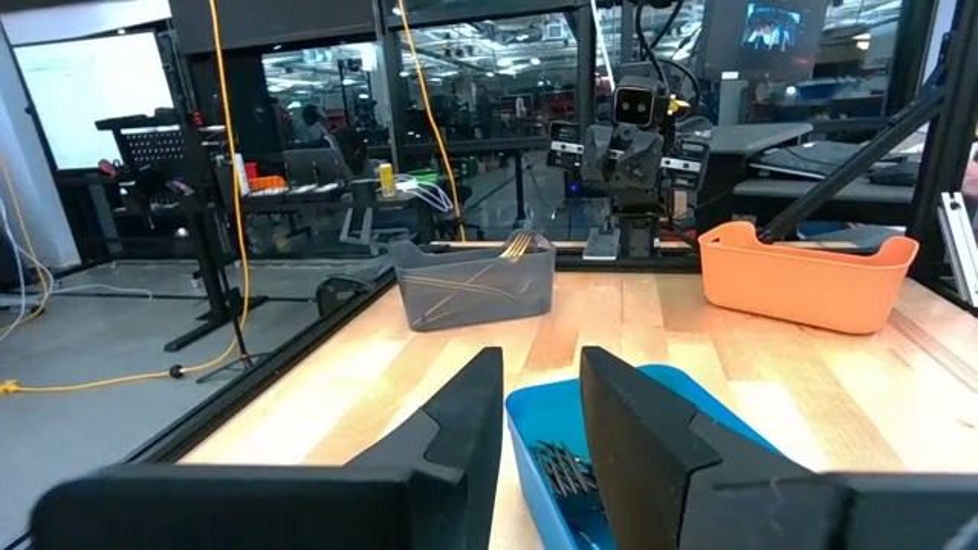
Left or right of the claw is the blue bin at pixel (x=544, y=413)? Answer: right
What's the remaining forward stroke to the blue bin at pixel (x=544, y=413)? Answer in mm. A rough figure will do. Answer: approximately 185mm
Give the up/down error between the gripper's forward axis and the blue bin at pixel (x=544, y=413), measured in the wrist camera view. Answer in mm. A rough figure will do. Answer: down: 142mm
